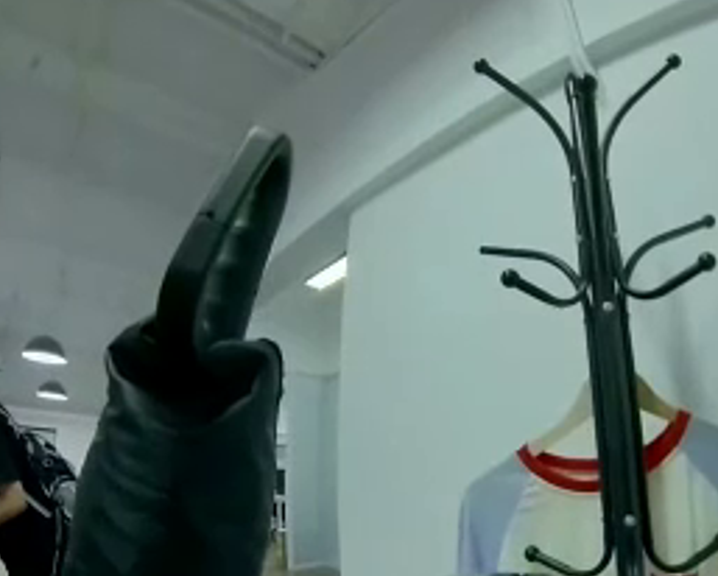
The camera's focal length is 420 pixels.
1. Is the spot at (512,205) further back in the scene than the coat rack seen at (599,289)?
yes
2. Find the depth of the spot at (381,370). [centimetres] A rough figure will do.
The spot at (381,370) sits about 138 centimetres away.
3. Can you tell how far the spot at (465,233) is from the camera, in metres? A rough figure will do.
It's about 1.24 metres away.
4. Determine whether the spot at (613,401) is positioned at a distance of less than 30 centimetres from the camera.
no
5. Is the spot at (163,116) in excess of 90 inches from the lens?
yes
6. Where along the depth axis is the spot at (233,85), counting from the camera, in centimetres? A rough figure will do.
335 centimetres.
